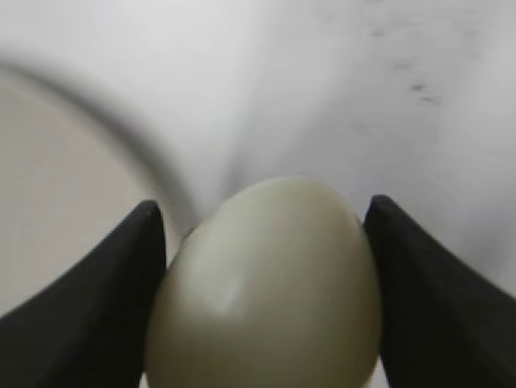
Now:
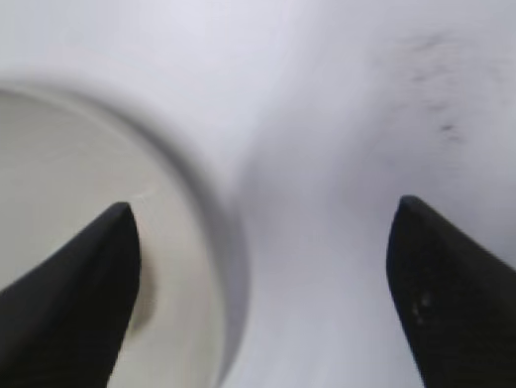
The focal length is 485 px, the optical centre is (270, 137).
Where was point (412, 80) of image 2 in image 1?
[375, 36]
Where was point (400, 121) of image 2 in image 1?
[363, 83]
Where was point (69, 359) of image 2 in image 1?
on the gripper
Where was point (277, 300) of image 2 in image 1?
hidden
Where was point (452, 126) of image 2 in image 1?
[419, 87]
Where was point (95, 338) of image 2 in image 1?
on the gripper
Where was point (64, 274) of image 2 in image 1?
on the gripper
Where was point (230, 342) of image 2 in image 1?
hidden
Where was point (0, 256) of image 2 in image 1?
out of view
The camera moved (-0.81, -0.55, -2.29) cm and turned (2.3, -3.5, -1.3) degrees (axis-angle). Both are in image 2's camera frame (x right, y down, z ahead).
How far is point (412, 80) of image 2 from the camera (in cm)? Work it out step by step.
Same point in image 1: (375, 36)
Lens distortion: small
Corrected for the turn = (375, 36) rotated by (-2.3, 3.5, 1.3) degrees = (408, 58)
Shift in y = 58 - 80 = -22 px
Pixels from centre = 58 - 137 = -79 px
Depth = (focal length * move down - pixels from centre * move ahead) / shift = (485 * (-0.55) - (-79) * (-2.29)) / (-22) = (-266.75 - 180.91) / (-22) = -447.66 / (-22) = 20.3 cm
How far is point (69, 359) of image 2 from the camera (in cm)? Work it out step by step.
Same point in image 1: it moves with the camera, so can't triangulate
Estimated depth ~ 8.0 cm
